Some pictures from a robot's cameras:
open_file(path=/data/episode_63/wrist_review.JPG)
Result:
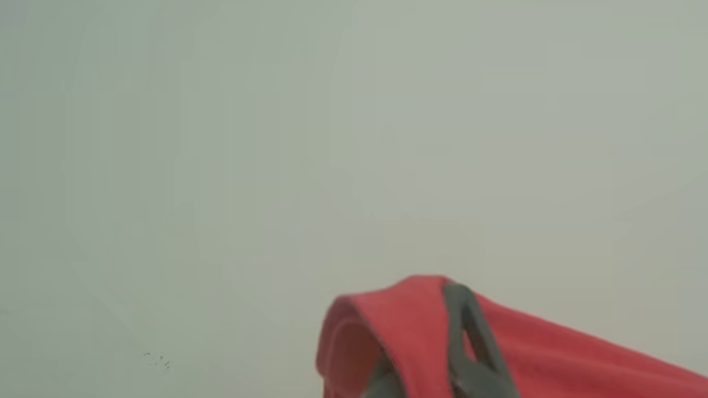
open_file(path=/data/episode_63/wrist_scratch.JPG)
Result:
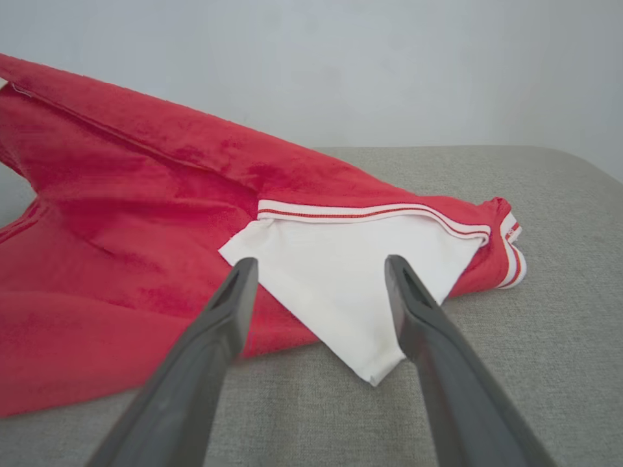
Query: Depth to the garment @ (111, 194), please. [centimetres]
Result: It's roughly 25.2 cm from the lens.
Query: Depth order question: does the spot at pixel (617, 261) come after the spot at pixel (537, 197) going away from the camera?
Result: no
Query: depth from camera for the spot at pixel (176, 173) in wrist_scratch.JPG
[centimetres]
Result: Depth: 25.5 cm.
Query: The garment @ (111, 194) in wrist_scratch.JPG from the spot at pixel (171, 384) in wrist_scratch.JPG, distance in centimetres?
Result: That's roughly 23.1 cm.
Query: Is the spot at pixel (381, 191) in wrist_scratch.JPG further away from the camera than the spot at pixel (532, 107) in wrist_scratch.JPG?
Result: no
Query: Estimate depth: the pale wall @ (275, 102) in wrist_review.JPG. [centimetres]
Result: It's about 42.1 cm away.
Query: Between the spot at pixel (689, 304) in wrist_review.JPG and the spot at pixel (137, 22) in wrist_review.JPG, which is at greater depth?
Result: The spot at pixel (137, 22) in wrist_review.JPG is the farther one.
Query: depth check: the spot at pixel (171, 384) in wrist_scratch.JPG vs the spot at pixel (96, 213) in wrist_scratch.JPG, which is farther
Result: Farther: the spot at pixel (96, 213) in wrist_scratch.JPG
